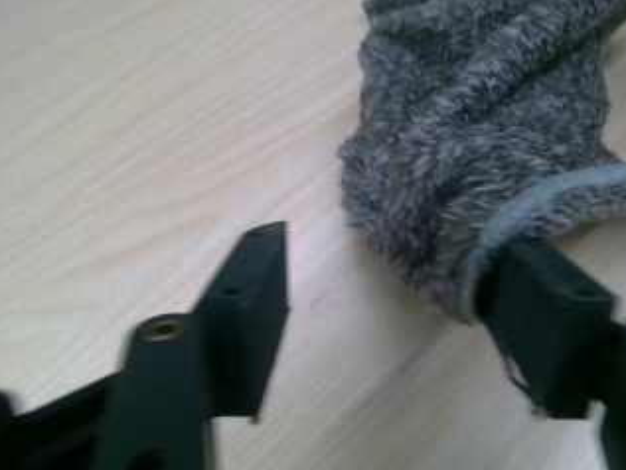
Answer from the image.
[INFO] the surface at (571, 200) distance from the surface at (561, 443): 3 in
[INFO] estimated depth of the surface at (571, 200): 4 in
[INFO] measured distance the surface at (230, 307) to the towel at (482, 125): 3 in
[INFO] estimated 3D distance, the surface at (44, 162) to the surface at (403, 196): 8 in
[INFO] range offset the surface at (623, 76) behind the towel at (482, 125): 3 in
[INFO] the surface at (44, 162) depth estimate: 9 in
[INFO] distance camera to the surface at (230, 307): 3 in
